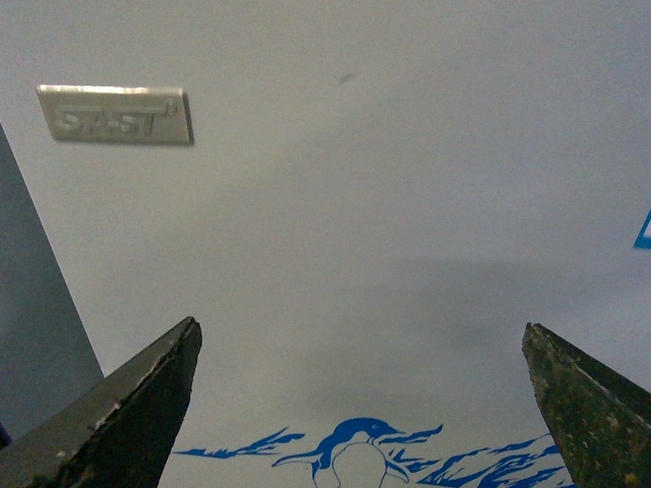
> Find the distance between pixel (x=89, y=331) and the camera. Answer in centimetres.
About 26 centimetres.
> Please report how much more distance separates the camera from pixel (x=271, y=283) than from the grey nameplate seen at (x=115, y=114). Answer in centimetres.
About 4 centimetres.
> Answer this for the image: pixel (x=118, y=148) closer to the camera than pixel (x=453, y=419)? (Y/N)
Y.
> Farther one, pixel (x=536, y=345) or pixel (x=314, y=266)?
Pixel (x=314, y=266).
> distance from camera to pixel (x=622, y=236)? Answer in centimetres.
About 20 centimetres.
> How far is the grey nameplate seen at (x=115, y=114) away from pixel (x=314, y=266)? Answer in centimetres.
About 12 centimetres.
